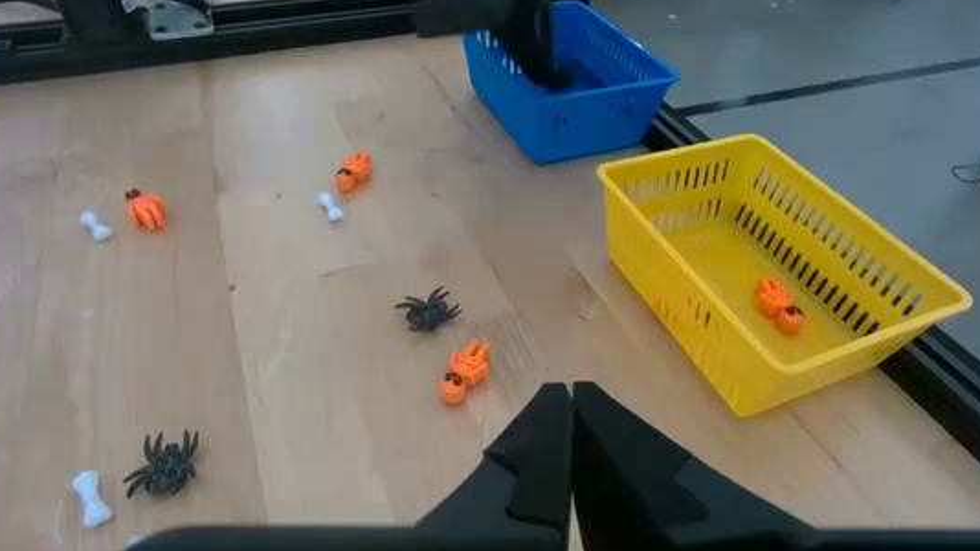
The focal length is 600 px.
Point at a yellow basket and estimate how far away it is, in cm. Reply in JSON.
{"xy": [727, 219], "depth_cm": 37.8}
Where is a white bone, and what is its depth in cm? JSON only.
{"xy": [87, 483], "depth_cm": 24.4}
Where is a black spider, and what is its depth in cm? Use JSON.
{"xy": [164, 474], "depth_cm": 24.9}
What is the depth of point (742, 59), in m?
2.62
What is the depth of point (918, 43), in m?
2.84
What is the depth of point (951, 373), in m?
0.29
